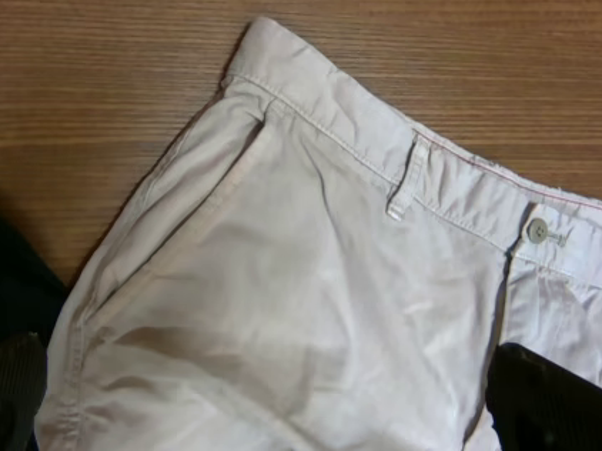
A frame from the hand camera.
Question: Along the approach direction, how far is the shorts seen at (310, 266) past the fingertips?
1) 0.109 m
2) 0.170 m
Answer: 2

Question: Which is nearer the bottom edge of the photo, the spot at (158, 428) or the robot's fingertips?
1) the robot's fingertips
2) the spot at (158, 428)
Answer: 2

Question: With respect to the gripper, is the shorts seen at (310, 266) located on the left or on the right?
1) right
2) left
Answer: 1

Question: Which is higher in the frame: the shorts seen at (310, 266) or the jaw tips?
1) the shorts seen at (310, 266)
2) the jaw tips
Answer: 1

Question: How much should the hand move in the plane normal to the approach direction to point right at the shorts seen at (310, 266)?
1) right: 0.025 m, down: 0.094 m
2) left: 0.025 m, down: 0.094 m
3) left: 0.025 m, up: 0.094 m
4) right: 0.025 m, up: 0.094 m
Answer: 1

